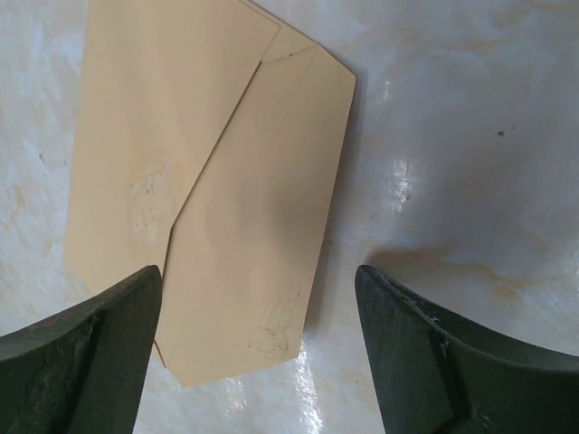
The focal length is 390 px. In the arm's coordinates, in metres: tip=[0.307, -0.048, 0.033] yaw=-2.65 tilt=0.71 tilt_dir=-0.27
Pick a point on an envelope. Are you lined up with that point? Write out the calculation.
Envelope: at (217, 92)
Spot straight below the gripper: (288, 250)
Offset right in the image ≈ -0.033 m
Offset up in the image ≈ 0.063 m
Image right, in the arm's axes = (cos(yaw), sin(yaw)) = (cos(-2.65), sin(-2.65)) = (-0.882, -0.472)
Image up, in the arm's axes = (-sin(yaw), cos(yaw)) = (0.472, -0.882)
Move = offset right × image right + offset up × image up = -0.033 × (-0.882, -0.472) + 0.063 × (0.472, -0.882) = (0.059, -0.040) m
New position = tip + move = (0.307, -0.048) + (0.059, -0.040) = (0.366, -0.088) m
Distance to move = √(0.059² + (-0.040)²) = 0.071 m
Lined up (within 0.02 m)? 0.071 ≥ 0.02, so no
